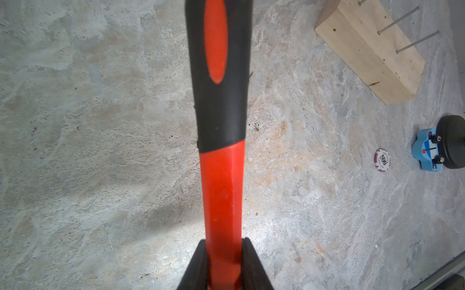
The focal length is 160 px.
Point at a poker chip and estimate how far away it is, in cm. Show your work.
Pixel: (381, 161)
Endpoints: (382, 148), (382, 171)
Span in pixels = 171 - 148 = 23 px
True span: about 4.0 cm
Depth = focal length * true span / span in pixels = 160 * 4.0 / 23 = 27.8 cm
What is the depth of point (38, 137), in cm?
15.0
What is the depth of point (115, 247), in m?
0.165
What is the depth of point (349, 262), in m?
0.261
